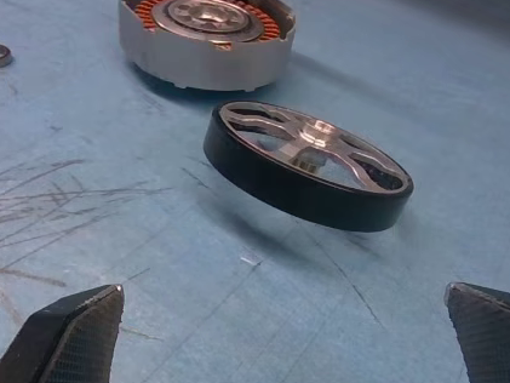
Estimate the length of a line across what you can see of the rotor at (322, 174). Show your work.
True span ≈ 7.9 cm
Endpoints: (208, 127), (403, 208)
Apparent span = √((403 - 208)² + (208 - 127)²) = 211 px
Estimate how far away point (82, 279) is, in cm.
16.1
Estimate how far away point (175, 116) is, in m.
0.236
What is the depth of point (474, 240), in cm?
21.4
